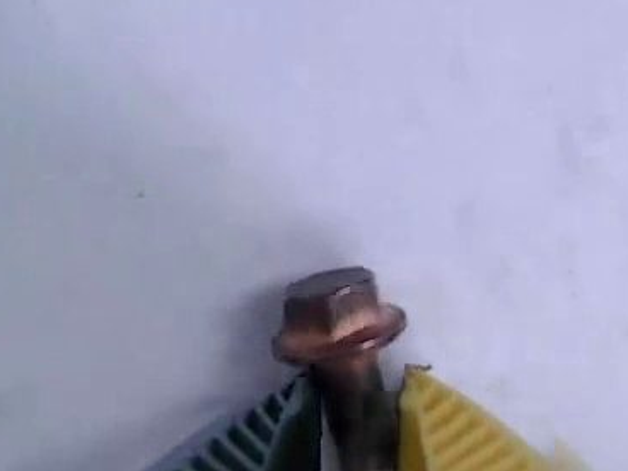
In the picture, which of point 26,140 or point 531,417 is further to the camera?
point 531,417

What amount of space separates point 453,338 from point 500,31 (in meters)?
0.046

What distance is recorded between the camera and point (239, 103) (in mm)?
106

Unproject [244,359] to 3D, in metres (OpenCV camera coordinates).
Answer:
(-0.010, 0.018, 0.116)

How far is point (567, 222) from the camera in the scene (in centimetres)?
11.6

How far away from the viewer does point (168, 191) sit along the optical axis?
10.8cm

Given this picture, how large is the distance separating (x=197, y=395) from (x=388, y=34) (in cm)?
5.9

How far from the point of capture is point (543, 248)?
0.117m

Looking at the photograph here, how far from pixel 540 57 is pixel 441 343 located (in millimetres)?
45

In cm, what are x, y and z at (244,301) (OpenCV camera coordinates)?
(-1.0, 0.9, 11.3)

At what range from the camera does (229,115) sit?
106mm

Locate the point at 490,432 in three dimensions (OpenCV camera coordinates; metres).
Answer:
(0.023, 0.026, 0.102)

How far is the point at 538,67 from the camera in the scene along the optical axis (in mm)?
110

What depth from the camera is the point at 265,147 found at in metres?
0.108

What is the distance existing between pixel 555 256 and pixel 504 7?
0.038 m

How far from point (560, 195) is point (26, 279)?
7.8cm

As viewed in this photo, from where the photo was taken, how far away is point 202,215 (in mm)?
109

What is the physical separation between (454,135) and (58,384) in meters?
0.067

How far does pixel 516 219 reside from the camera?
115mm
